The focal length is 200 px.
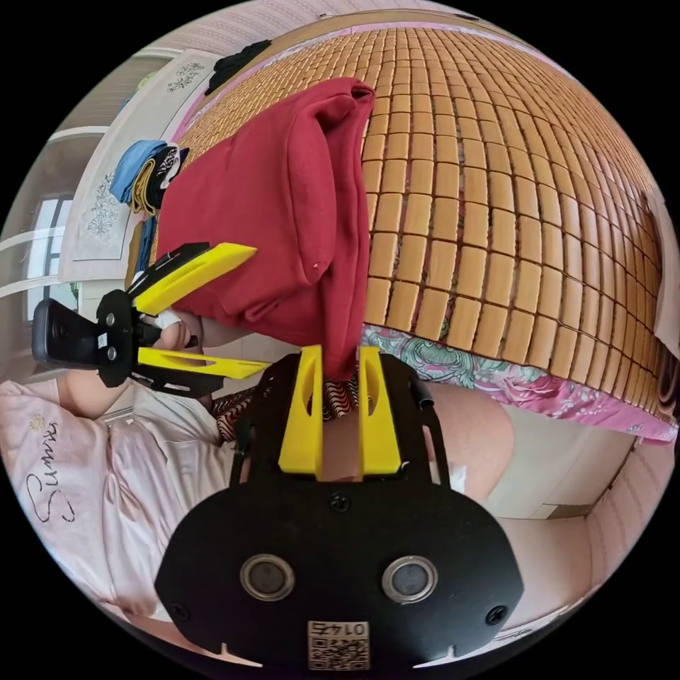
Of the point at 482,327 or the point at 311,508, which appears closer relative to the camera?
the point at 311,508

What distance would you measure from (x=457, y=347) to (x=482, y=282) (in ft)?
0.19

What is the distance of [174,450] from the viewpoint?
0.802ft

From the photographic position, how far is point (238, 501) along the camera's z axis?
0.04 metres

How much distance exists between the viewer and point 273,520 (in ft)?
0.13

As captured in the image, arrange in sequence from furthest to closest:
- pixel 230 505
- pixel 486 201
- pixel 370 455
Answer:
pixel 486 201, pixel 370 455, pixel 230 505

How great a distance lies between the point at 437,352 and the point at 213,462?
373 millimetres

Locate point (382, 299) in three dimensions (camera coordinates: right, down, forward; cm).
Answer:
(3.7, -4.2, 17.1)

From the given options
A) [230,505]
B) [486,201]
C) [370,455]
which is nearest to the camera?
[230,505]

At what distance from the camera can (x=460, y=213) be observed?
0.421 feet

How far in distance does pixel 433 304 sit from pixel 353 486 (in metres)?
0.15

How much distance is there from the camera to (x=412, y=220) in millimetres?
148

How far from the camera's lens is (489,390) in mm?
165

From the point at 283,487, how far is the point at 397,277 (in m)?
0.17

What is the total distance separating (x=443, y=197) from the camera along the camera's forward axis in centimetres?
13.2

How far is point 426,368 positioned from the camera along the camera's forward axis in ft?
0.62

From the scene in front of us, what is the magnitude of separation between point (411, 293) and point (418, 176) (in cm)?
11.6

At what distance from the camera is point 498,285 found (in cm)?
12.5

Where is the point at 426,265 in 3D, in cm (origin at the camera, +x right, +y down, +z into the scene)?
(7.1, -6.9, 15.0)

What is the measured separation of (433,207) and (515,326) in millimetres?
121

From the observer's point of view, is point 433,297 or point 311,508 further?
point 433,297

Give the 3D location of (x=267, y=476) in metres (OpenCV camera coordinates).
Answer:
(-0.024, 0.041, 0.053)

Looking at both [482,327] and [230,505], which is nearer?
[230,505]
